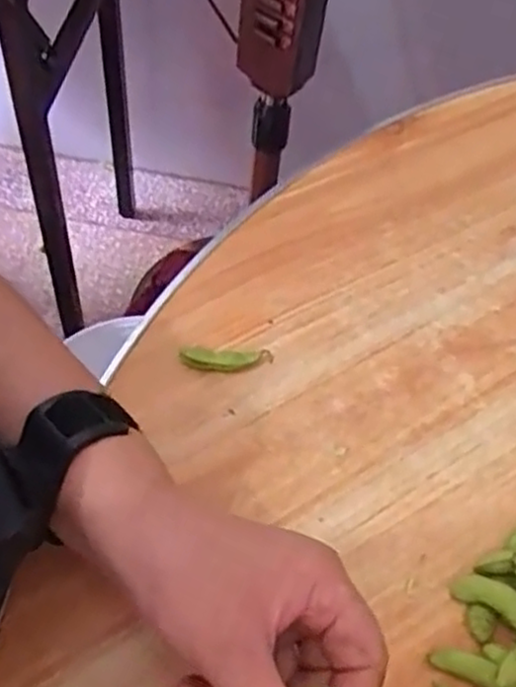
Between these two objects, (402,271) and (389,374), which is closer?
(389,374)

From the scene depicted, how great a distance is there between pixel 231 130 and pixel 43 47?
64.9cm

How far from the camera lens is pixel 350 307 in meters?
0.478

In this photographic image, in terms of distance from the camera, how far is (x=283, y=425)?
0.419 m

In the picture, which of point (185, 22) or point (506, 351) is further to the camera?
point (185, 22)

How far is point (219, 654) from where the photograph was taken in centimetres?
25.2

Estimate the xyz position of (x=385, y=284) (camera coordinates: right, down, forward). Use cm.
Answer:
(8.3, -3.7, 49.4)

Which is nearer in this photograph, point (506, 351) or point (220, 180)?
point (506, 351)

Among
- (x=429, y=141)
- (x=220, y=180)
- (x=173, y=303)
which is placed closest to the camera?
(x=173, y=303)

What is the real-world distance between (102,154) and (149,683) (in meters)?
1.477

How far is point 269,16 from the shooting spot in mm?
935

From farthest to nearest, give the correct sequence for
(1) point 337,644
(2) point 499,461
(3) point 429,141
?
(3) point 429,141 → (2) point 499,461 → (1) point 337,644

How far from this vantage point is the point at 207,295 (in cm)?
46.8

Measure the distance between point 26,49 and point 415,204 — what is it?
0.666 meters

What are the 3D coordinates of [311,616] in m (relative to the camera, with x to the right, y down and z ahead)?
(0.020, 0.102, 0.269)

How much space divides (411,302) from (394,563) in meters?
0.180

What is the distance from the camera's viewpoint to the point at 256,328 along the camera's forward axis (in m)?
0.459

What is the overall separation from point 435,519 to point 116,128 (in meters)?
1.276

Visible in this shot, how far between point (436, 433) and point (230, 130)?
4.322 feet

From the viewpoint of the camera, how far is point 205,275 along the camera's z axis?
474mm

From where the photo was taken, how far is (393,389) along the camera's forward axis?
44.1cm

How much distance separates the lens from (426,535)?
385 millimetres

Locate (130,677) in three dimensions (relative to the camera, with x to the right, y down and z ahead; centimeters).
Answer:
(-6.0, 15.7, 33.3)
